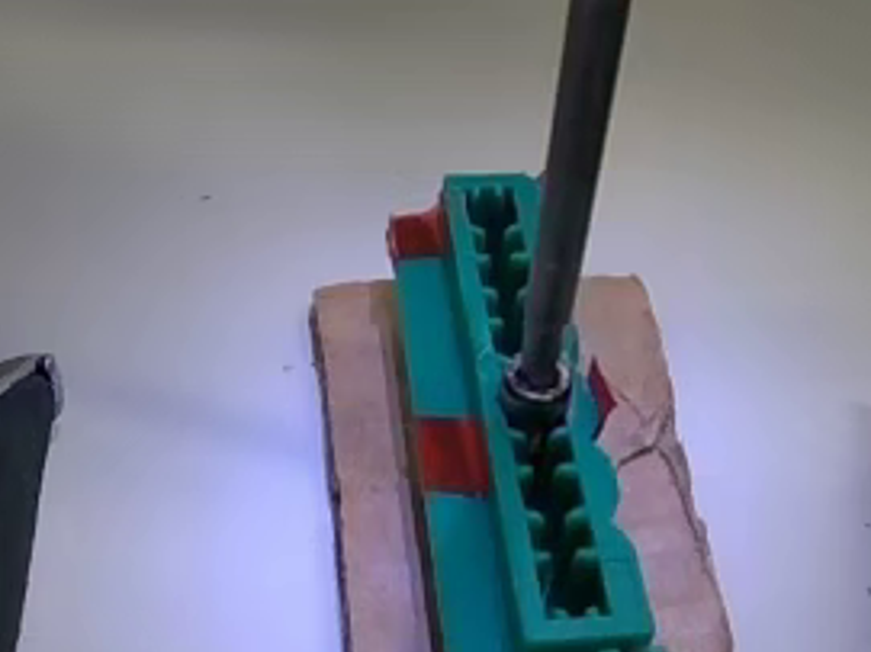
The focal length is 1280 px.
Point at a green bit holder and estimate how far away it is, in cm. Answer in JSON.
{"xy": [547, 621], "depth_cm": 8.3}
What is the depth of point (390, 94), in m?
0.140
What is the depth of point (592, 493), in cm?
8.9
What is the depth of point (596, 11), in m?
0.068
